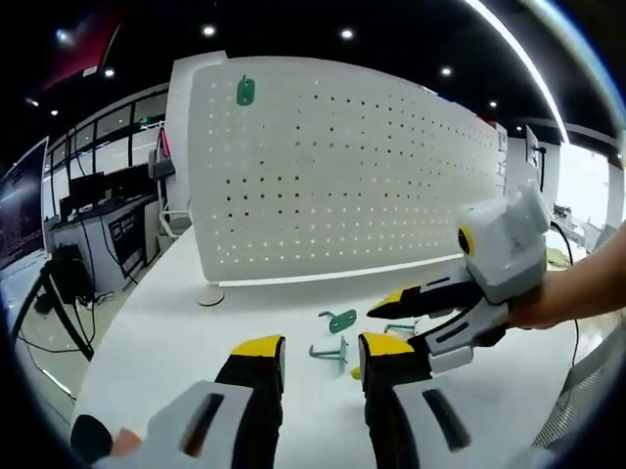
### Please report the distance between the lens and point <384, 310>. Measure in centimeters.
20.6 cm

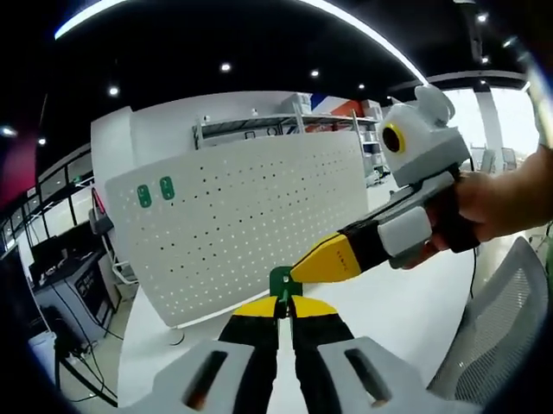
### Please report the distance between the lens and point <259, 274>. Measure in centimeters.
42.1 cm

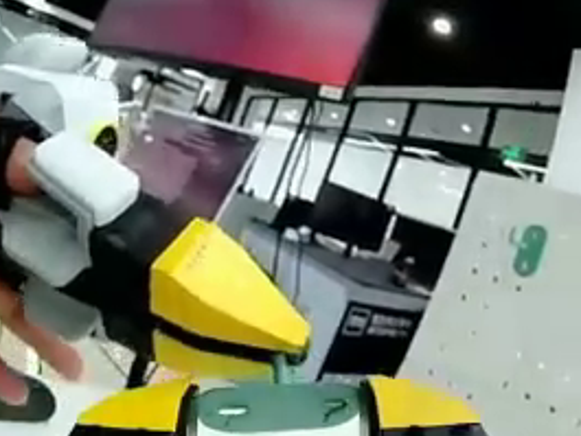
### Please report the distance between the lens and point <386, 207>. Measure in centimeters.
313.2 cm

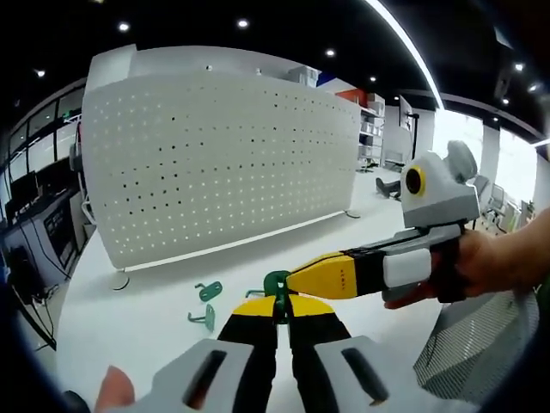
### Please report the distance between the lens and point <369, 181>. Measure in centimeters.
107.1 cm

